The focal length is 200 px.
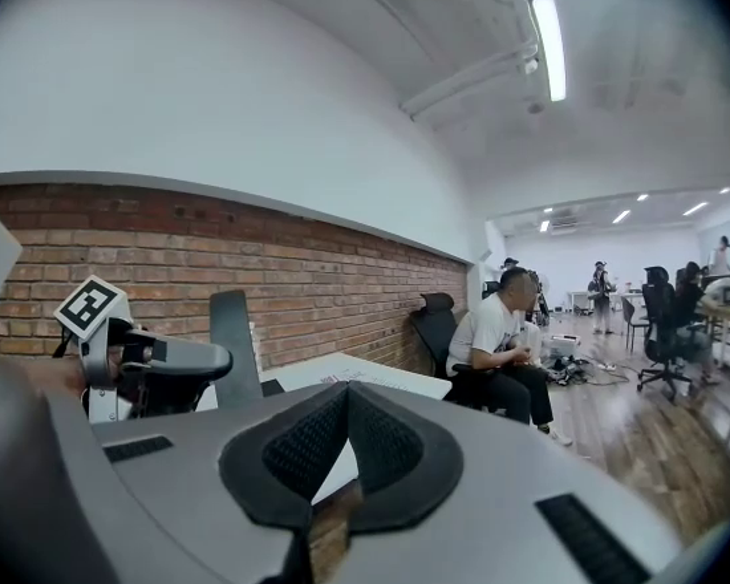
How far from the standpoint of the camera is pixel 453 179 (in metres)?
2.387

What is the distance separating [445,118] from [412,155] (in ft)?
3.574

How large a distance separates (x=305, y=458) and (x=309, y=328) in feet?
2.983

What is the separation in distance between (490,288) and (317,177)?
3.113 metres

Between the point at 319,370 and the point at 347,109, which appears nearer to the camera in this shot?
the point at 319,370

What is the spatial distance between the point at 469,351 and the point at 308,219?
46.85 inches

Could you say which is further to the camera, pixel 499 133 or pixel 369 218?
pixel 499 133

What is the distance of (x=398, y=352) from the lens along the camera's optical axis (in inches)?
58.86

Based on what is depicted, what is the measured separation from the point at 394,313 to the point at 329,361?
0.695 m

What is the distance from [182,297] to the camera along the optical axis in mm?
545

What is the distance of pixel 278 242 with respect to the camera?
0.827 meters

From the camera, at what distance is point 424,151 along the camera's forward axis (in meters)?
1.746

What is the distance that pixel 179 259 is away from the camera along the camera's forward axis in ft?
1.763

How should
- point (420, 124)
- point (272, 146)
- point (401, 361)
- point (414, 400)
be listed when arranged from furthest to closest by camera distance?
point (420, 124)
point (401, 361)
point (272, 146)
point (414, 400)

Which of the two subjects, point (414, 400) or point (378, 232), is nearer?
point (414, 400)

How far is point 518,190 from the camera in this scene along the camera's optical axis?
7.600ft

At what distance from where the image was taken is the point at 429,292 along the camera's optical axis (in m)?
1.916

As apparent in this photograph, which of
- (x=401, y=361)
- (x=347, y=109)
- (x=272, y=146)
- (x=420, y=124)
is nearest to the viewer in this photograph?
(x=272, y=146)

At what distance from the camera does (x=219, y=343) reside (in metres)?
0.192

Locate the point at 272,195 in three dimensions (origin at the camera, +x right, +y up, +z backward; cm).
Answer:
(-34.6, 36.6, -66.8)

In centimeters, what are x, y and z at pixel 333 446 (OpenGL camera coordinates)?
(-1.5, -8.3, -9.2)

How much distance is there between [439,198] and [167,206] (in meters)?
2.167

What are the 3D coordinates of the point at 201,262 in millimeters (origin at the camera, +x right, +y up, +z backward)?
(-595, 106, -594)
